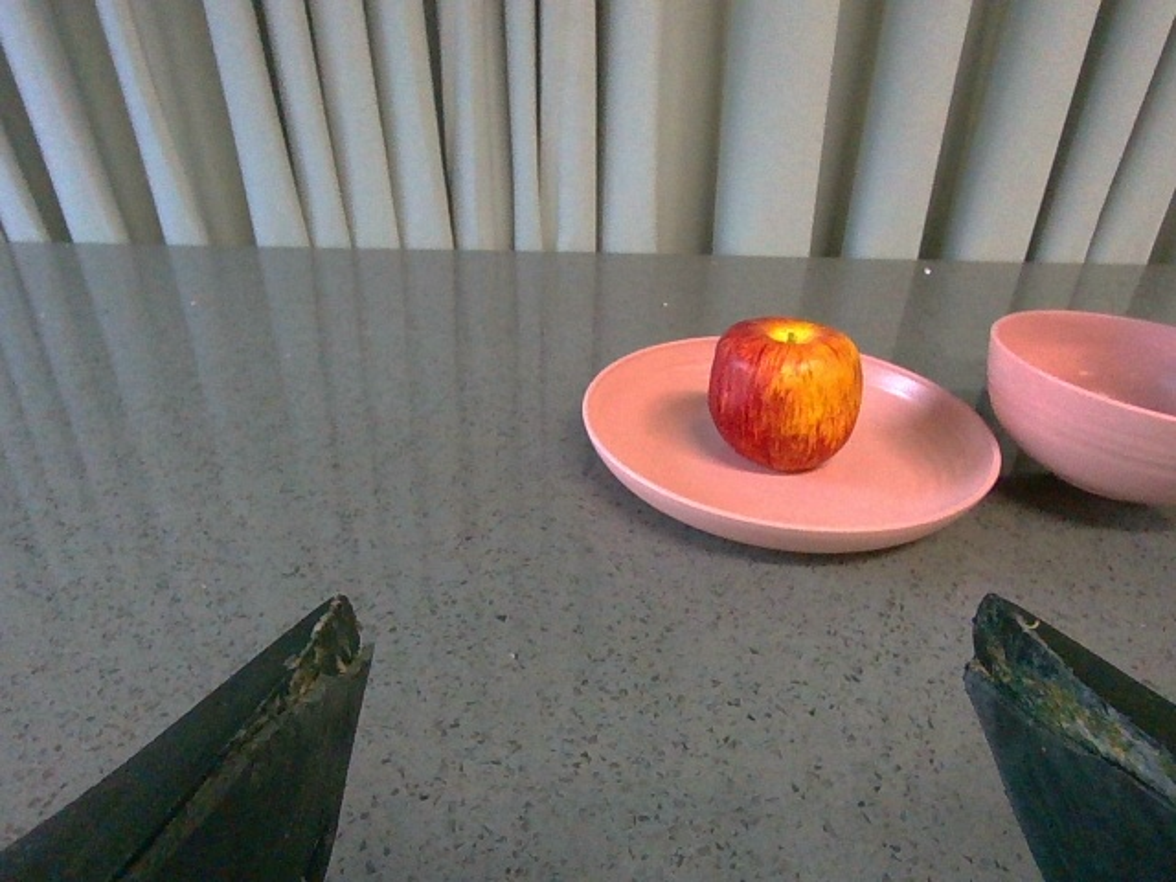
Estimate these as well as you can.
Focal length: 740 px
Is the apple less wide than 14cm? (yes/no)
yes
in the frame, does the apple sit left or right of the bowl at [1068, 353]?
left
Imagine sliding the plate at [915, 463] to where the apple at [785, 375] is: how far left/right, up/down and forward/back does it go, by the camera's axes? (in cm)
left by 7.3cm / up by 3.9cm / back by 3.7cm
